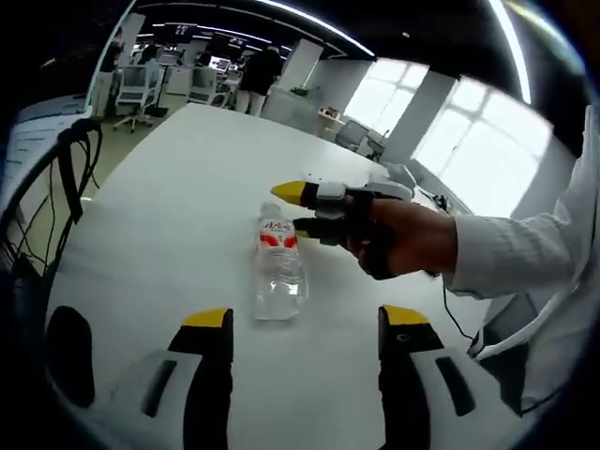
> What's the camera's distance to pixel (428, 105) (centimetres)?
Around 226.2 cm
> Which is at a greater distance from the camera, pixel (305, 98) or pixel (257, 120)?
Pixel (305, 98)
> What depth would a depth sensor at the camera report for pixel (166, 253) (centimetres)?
Around 19.5 cm
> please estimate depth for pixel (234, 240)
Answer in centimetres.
Around 26.6 cm
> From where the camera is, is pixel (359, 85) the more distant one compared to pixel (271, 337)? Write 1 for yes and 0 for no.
1
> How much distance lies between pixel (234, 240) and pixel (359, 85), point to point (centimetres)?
Around 500.9 cm
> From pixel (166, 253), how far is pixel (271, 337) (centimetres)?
Around 15.8 cm
